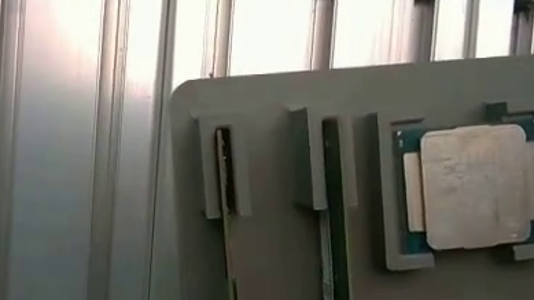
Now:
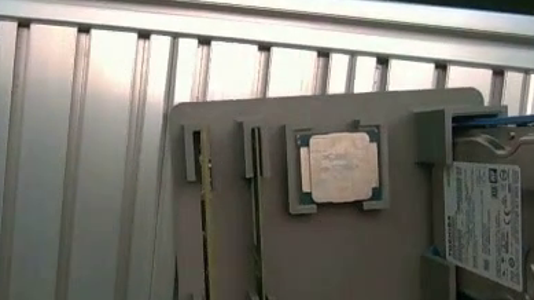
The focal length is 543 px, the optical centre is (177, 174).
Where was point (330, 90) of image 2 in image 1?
[437, 54]
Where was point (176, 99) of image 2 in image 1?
[177, 74]
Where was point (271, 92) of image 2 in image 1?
[340, 61]
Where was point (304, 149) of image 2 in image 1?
[410, 156]
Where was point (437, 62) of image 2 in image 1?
out of view
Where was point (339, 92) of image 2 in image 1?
[458, 58]
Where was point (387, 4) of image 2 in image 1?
out of view
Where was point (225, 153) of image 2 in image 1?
[267, 167]
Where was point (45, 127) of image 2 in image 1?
out of view
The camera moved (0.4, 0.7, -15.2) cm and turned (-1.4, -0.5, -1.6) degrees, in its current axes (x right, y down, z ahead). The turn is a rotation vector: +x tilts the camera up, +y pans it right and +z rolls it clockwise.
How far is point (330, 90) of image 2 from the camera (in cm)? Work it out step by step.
Same point in image 1: (437, 54)
Lens distortion: small
Corrected for the turn = (437, 54) rotated by (1.4, 0.5, 1.6) degrees = (448, 47)
Parallax in x = 448 - 330 = 118 px
Pixels from centre = 448 - 177 = 271 px
Depth = (focal length * move right - pixels from centre * move ahead) / parallax = (543 * 0.4 - 271 * (-15.2)) / 118 = (217.2 - (-4119.2)) / 118 = 4336.4 / 118 = 36.7 cm
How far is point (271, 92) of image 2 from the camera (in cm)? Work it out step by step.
Same point in image 1: (340, 61)
Lens distortion: small
Corrected for the turn = (340, 61) rotated by (1.4, 0.5, 1.6) degrees = (349, 51)
Parallax in x = 349 - 271 = 78 px
Pixels from centre = 349 - 177 = 172 px
Depth = (focal length * move right - pixels from centre * move ahead) / parallax = (543 * 0.4 - 172 * (-15.2)) / 78 = (217.2 - (-2614.4)) / 78 = 2831.6 / 78 = 36.3 cm
